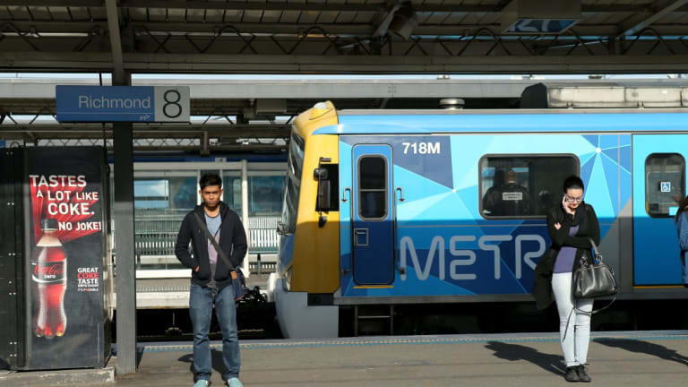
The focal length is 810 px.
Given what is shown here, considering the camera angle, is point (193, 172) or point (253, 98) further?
point (193, 172)

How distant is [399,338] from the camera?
8.38 m

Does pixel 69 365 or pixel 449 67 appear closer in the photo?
pixel 69 365

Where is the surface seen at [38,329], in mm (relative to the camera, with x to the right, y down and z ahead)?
(-2429, 1081, 6438)

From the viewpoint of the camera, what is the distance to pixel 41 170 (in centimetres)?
646

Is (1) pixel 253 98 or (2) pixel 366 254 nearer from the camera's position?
(2) pixel 366 254

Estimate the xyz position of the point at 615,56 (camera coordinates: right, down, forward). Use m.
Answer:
(3.07, -1.54, 9.14)

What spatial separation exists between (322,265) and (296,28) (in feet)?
8.66

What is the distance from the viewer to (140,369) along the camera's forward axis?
7.05 m

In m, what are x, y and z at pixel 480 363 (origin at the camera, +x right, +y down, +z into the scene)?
(1.24, 1.54, 7.34)

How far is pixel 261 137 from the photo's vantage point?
19.2m

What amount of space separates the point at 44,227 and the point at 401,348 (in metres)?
3.57

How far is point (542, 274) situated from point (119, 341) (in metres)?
3.55

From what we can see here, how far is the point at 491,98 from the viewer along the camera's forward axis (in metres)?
16.2

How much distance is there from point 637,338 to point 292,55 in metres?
4.61

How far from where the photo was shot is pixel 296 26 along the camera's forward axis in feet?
28.9

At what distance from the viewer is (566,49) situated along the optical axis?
10297 millimetres

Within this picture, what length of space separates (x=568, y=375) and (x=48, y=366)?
4182mm

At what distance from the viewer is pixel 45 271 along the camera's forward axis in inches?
254

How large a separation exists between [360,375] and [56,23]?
4.61m

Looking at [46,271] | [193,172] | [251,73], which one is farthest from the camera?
[193,172]

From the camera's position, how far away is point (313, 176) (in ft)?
29.9

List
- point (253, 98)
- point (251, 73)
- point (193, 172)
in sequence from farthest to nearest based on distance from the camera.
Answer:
point (193, 172) → point (253, 98) → point (251, 73)
